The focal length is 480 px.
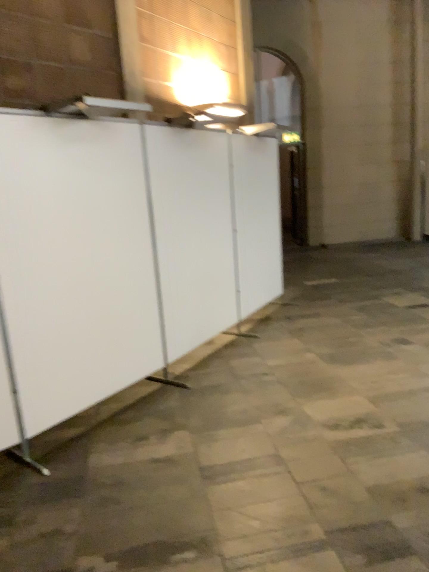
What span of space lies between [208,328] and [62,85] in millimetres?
2269

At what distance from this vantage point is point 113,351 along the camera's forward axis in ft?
10.8

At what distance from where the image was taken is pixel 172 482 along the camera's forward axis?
2477 millimetres

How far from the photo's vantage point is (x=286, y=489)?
2.36 m

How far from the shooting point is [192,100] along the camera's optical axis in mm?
4387

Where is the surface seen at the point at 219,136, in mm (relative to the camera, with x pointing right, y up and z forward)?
(32, 1335, 4316)

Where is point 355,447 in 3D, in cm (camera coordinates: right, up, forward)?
(78, -91, 267)

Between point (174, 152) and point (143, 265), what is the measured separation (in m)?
0.96

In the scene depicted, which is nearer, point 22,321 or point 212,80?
point 22,321

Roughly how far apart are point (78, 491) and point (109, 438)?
53cm

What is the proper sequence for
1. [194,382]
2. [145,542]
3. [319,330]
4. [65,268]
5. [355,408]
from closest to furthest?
[145,542] → [65,268] → [355,408] → [194,382] → [319,330]

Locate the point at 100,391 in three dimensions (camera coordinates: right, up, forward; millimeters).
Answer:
(-767, -713, 3197)

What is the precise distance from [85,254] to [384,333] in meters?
2.83

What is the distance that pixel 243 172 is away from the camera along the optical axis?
4.75m

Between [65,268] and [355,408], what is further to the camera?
[355,408]

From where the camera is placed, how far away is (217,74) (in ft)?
16.0

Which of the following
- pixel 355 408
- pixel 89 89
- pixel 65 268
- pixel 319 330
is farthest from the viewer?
pixel 319 330

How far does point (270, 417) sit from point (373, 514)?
1004mm

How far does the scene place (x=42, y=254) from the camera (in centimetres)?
277

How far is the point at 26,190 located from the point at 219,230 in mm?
2013

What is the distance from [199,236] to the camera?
4.06 m

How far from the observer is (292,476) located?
246cm

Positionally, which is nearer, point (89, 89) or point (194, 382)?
point (89, 89)
